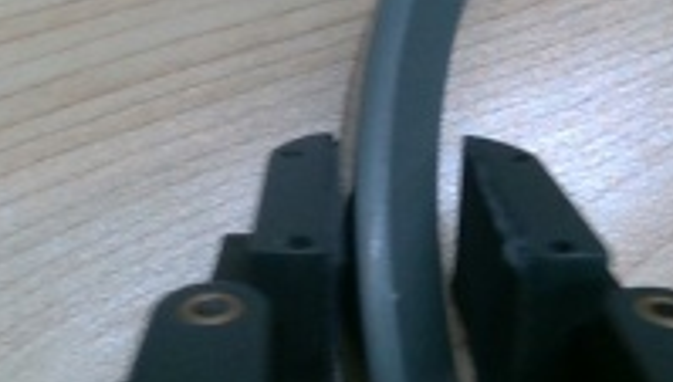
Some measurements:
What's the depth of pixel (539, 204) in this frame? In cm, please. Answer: 8.3
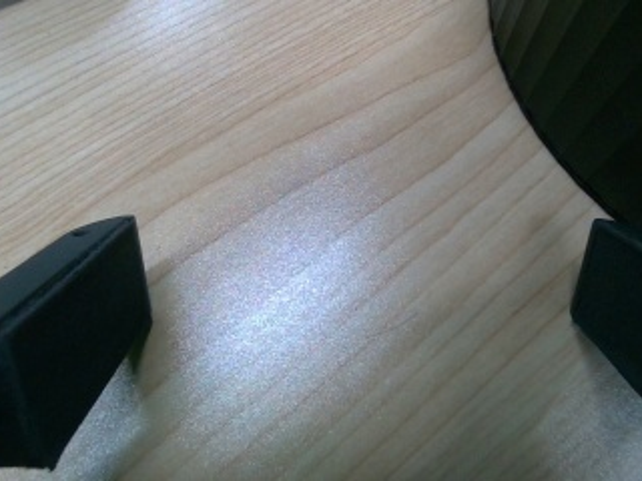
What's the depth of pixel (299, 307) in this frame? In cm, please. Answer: 9.7
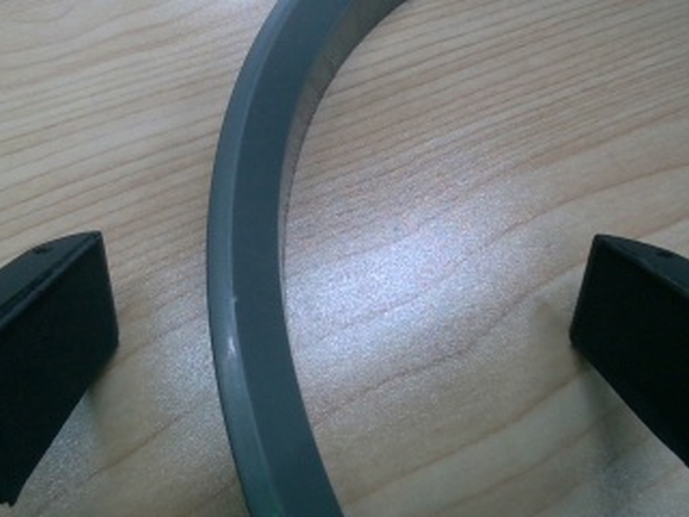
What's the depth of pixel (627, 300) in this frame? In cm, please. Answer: 7.8
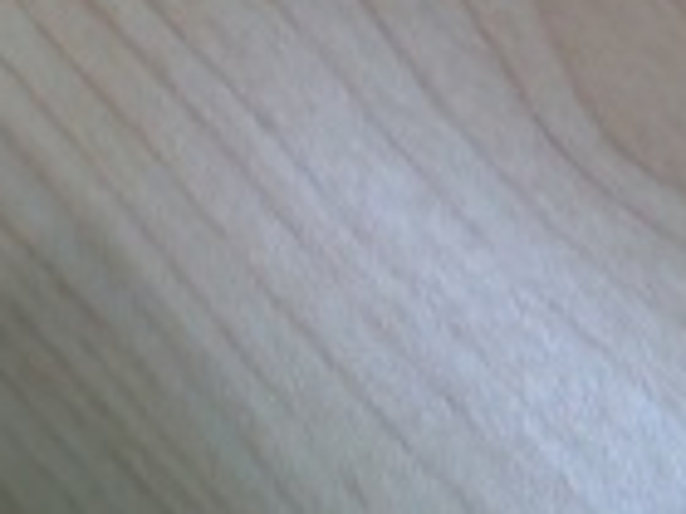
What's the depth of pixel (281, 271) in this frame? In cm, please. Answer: 10.2
